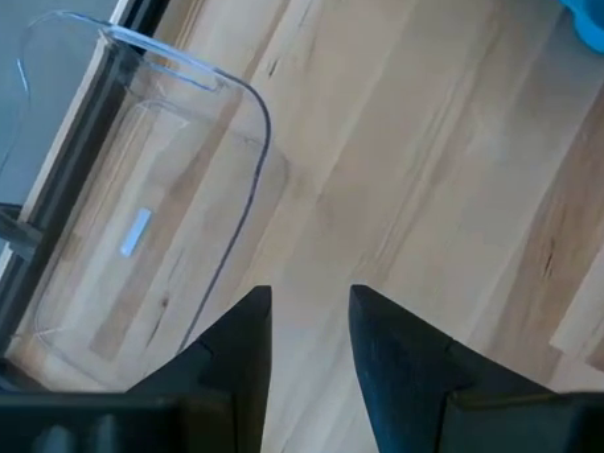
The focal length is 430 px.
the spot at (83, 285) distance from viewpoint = 0.342 metres
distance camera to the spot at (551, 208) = 0.291 metres
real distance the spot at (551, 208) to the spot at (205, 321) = 0.255 metres
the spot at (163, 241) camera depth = 0.333 metres
